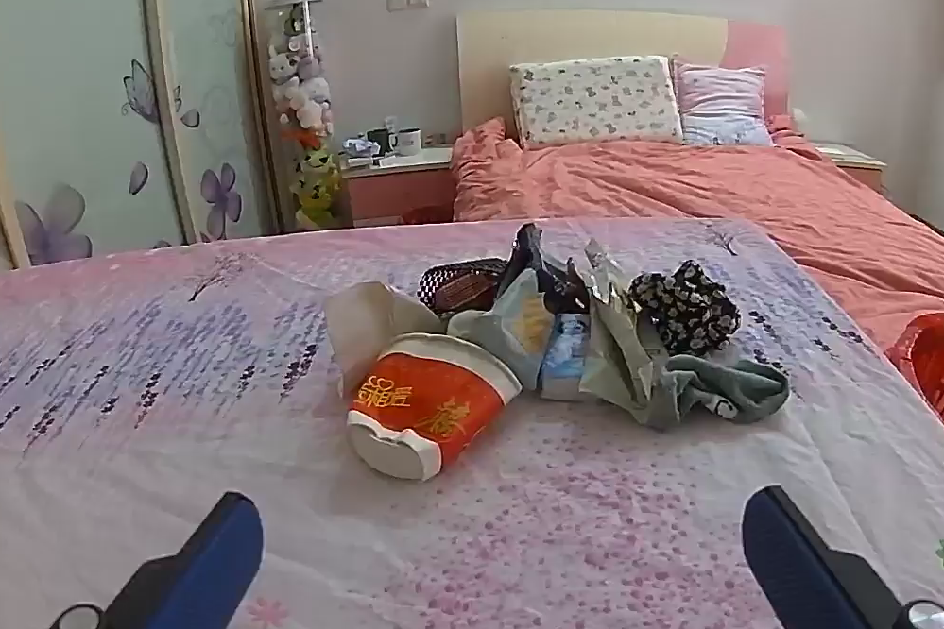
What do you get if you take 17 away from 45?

28

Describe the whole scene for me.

A small pile of items, including a red and white paper cup, crumpled wrappers and a grey-green sock-like cloth, sits on a surface covered with a pink and purple floral cloth. Behind it is a bed with coral-coloured bedding and two pillows, next to a bedside table and a clear column of plush toys. Two blue gripper fingers show at the bottom of the picture.

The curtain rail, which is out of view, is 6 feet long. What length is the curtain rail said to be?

6 feet

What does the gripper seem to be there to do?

Probably sort or clear the pile of items

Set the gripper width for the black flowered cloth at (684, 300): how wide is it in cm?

roughly 5.9 cm

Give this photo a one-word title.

Bedroom

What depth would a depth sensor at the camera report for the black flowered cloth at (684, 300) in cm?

roughly 39.7 cm

